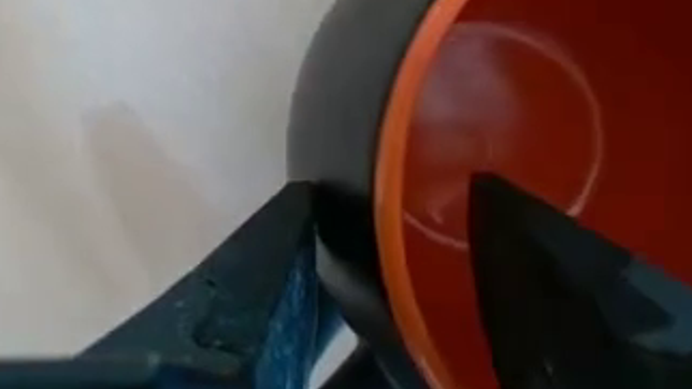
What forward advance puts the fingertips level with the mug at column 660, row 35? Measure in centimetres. About 4 cm
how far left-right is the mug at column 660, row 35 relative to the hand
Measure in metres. Right by 0.06 m
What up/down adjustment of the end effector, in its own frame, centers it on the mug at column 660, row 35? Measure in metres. Up by 0.02 m
